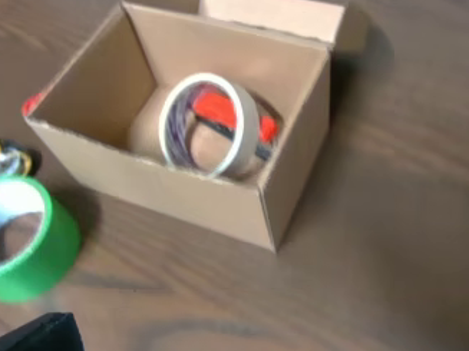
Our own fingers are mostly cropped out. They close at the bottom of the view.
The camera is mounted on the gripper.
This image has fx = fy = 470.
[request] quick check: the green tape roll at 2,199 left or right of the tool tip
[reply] left
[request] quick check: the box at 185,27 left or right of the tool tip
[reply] left
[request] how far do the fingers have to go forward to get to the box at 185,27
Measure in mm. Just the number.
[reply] 342
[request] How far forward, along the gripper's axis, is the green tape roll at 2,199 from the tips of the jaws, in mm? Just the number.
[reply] 267
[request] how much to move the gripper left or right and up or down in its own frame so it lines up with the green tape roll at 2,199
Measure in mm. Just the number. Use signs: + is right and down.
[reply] [-247, 105]
